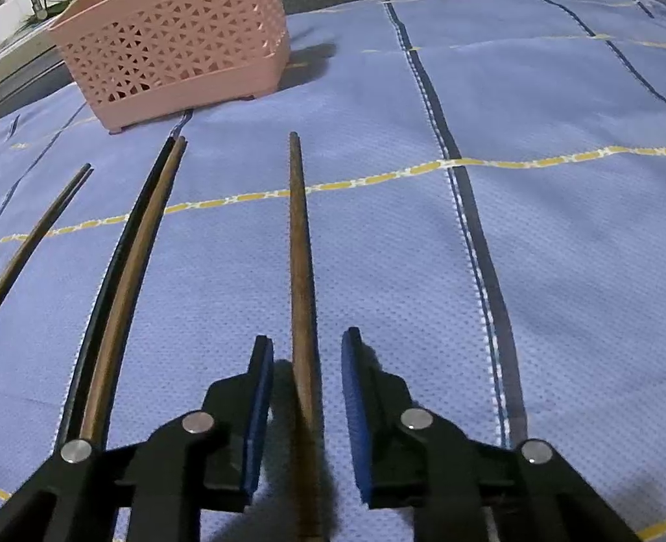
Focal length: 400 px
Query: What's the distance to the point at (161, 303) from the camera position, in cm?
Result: I'd estimate 15.6 cm.
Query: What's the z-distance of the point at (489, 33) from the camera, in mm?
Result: About 258 mm.
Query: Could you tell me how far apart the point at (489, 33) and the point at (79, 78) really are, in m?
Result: The distance is about 0.321 m.
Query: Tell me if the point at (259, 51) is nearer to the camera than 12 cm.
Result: No
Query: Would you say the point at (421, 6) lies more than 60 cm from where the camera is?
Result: No
